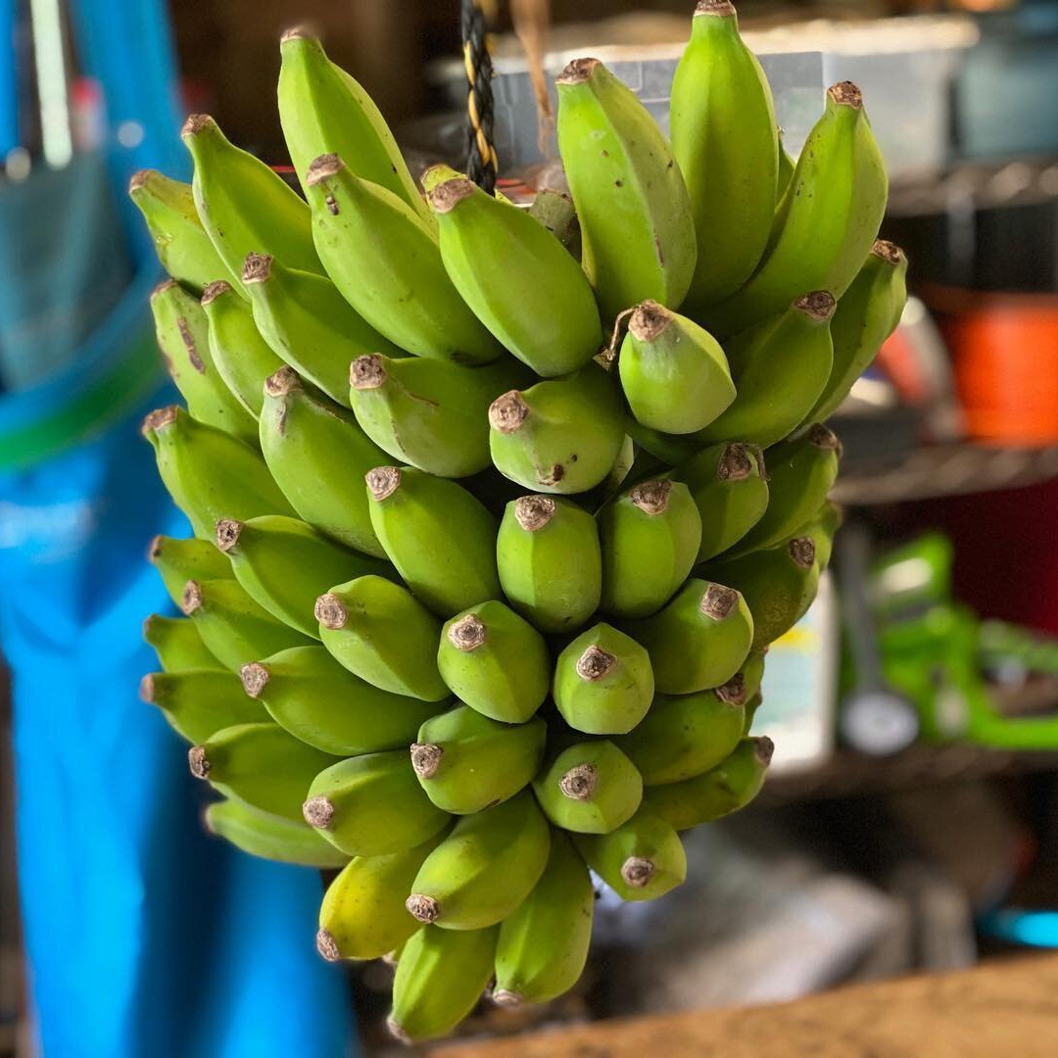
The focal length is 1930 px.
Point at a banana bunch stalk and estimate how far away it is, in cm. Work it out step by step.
Pixel: (499, 494)
Endpoints: (393, 1030), (703, 0)
Apparent size = sqrt((703 - 393)**2 + (1030 - 0)**2) = 1076 px
True size ~ 39.2 cm
Distance from the camera = focal length * true size / apparent size = 1930 * 39.2 / 1076 = 70.3 cm
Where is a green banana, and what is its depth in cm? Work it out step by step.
Pixel: (623, 192)
Endpoints: (584, 60), (654, 300)
Apparent size = sqrt((654 - 584)**2 + (300 - 60)**2) = 250 px
True size ~ 8.7 cm
Distance from the camera = focal length * true size / apparent size = 1930 * 8.7 / 250 = 67.2 cm
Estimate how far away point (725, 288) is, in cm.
72.8
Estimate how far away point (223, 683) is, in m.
0.773
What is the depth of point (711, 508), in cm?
70.0
